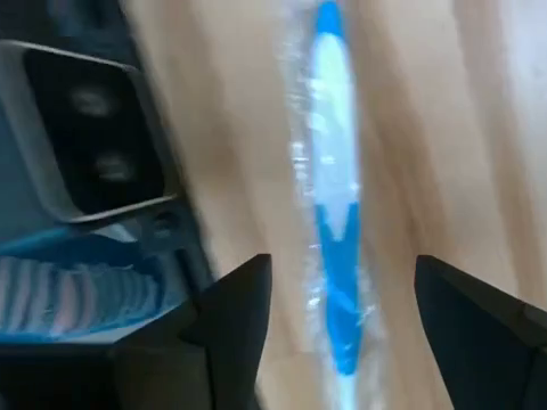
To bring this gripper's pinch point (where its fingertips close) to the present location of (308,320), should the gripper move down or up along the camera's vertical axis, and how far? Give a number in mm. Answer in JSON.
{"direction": "down", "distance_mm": 21}

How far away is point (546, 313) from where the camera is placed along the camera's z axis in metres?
0.064

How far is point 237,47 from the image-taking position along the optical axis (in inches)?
4.62

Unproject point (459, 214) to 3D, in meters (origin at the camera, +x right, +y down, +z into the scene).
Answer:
(0.057, 0.003, 0.108)

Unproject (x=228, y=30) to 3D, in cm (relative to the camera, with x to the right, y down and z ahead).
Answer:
(-1.4, -5.5, 11.7)

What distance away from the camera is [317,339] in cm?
12.6

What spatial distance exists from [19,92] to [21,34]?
0.018 meters

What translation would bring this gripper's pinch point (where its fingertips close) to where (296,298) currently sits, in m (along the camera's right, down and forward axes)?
(-0.013, 0.014, 0.021)

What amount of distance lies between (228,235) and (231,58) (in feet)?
0.192

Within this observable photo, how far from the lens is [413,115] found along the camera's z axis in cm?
10.6

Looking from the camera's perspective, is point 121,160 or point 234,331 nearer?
point 234,331

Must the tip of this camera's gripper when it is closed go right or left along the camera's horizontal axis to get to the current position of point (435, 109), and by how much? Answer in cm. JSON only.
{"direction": "right", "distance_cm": 2.6}

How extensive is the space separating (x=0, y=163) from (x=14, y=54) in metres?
0.025

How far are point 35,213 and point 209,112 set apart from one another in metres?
0.060

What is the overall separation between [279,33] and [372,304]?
0.092 meters

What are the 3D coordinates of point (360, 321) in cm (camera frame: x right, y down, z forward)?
(2.8, 3.8, 11.7)

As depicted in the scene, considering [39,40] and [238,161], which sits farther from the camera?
[238,161]

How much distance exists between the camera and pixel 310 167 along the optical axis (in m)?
0.112

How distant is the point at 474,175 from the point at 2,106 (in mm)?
118

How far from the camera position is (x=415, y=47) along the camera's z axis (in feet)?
0.337

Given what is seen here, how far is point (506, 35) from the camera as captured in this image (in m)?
0.095

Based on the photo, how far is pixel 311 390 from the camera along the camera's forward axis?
0.134 meters

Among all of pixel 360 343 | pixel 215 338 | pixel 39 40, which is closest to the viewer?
pixel 215 338

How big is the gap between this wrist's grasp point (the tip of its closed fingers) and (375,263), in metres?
0.016

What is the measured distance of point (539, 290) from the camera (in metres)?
0.105

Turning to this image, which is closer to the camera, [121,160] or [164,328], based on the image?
[164,328]

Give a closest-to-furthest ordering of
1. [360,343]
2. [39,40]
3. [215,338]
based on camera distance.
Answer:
1. [215,338]
2. [39,40]
3. [360,343]
